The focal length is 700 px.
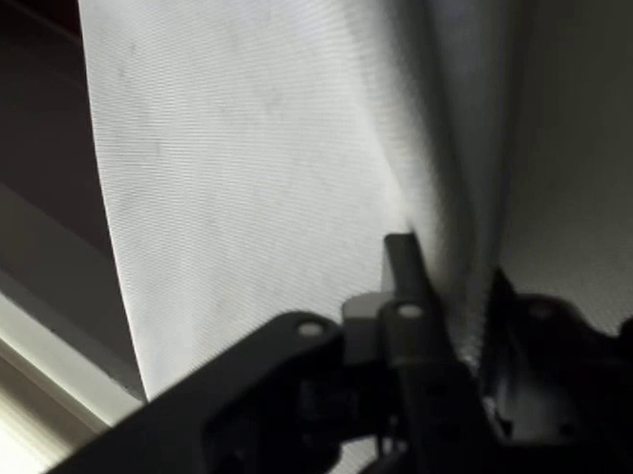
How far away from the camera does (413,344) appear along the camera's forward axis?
0.117 meters

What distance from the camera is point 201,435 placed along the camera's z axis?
9.5 cm

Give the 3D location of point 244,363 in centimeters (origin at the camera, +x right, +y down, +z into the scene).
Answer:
(-1.1, 2.0, 11.1)

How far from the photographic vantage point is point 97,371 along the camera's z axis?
0.608 metres

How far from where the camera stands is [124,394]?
1.972 ft

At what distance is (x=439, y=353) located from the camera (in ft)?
0.370

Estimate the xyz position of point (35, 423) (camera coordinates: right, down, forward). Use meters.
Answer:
(-0.244, 0.162, 0.610)

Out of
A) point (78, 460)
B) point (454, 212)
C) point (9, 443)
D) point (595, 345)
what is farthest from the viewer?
point (9, 443)

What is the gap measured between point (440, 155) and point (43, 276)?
64.2 centimetres

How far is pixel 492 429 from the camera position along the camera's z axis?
91mm

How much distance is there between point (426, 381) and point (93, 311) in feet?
2.082

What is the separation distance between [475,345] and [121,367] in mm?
529

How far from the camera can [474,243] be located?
0.148 metres

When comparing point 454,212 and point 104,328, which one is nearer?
point 454,212

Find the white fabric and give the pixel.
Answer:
(242, 133)

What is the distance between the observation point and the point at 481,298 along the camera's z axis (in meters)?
0.141

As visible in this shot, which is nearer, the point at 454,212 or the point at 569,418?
the point at 569,418

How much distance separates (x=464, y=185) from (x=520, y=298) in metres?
0.027
